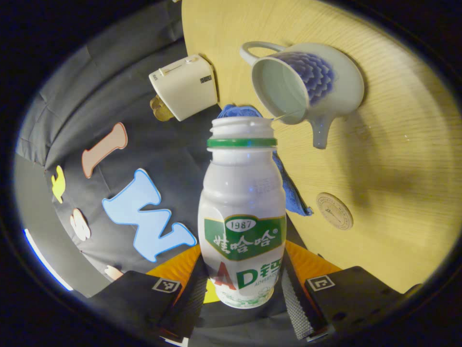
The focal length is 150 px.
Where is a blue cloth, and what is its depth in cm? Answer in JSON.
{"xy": [296, 206], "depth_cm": 37.5}
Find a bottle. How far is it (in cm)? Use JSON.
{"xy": [242, 213], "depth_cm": 7.1}
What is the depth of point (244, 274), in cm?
7.7
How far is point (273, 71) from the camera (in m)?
0.093
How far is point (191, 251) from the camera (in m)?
0.108
